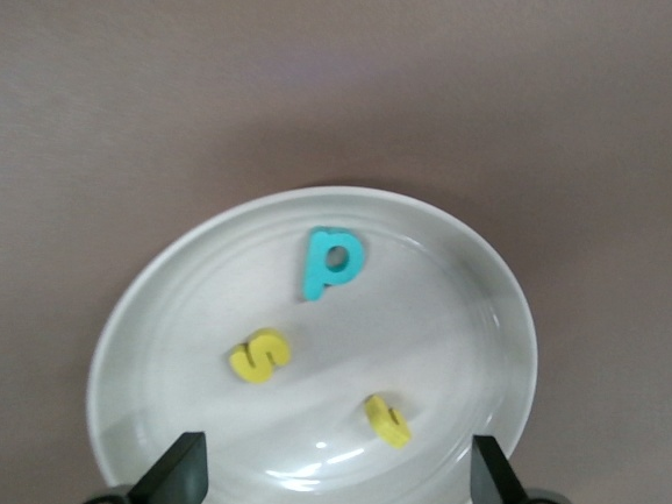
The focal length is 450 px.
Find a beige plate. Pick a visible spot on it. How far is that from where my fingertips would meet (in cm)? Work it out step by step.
Where the fingertips would meet: at (343, 445), depth ≈ 16.4 cm
Beige plate: at (173, 316), depth ≈ 19.0 cm
Ahead = object depth - fingertip depth = 19.0 - 16.4 = 2.6 cm
Right of the fingertips ≈ -7.3 cm
Down from the fingertips ≈ -4.5 cm
Straight-line distance = √(ahead² + right² + down²) = √(2.6² + (-7.3)² + (-4.5)²) = 9.0 cm
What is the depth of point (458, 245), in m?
0.199
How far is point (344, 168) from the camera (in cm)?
19.6
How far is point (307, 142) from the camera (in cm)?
18.9
